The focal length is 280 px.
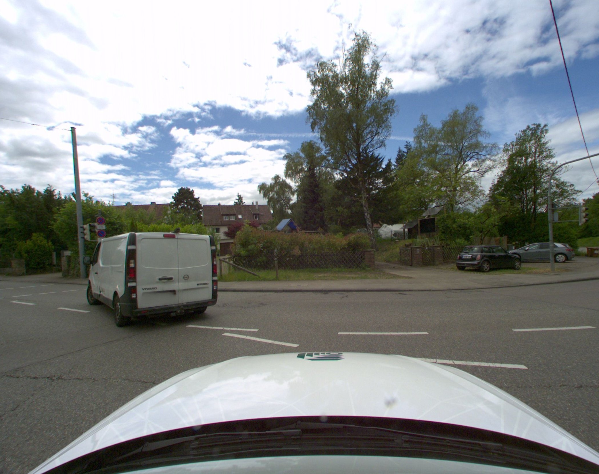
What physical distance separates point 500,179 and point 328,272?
27.8 m

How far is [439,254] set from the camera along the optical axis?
674 inches

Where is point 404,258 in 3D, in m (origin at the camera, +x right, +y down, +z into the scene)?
(7.46, 1.51, 19.24)

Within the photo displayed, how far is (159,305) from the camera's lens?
215 inches

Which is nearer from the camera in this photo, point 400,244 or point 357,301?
point 357,301

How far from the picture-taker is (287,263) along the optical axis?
16.1 meters

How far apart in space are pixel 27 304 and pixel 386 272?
14316 mm

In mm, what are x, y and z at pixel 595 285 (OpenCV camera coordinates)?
(10649, 1731, 9315)

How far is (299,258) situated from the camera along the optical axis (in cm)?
1567

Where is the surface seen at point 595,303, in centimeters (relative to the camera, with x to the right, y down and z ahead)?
(739, 163, 643)

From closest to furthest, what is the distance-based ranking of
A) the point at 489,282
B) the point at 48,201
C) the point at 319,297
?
the point at 319,297 < the point at 489,282 < the point at 48,201

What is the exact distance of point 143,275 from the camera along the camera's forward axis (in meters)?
5.41

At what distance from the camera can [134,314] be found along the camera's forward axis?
17.1 feet

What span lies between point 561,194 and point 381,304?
3371 centimetres

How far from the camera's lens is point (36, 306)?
8.89m

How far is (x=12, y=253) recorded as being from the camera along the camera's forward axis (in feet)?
79.8

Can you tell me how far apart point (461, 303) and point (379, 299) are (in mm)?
2200

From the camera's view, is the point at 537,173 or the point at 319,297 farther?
the point at 537,173

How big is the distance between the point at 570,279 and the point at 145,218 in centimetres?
3209

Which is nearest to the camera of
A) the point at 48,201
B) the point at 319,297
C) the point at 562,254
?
the point at 319,297

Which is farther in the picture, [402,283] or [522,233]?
[522,233]

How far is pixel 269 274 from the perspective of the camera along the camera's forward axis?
13653mm

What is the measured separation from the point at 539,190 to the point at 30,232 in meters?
52.3
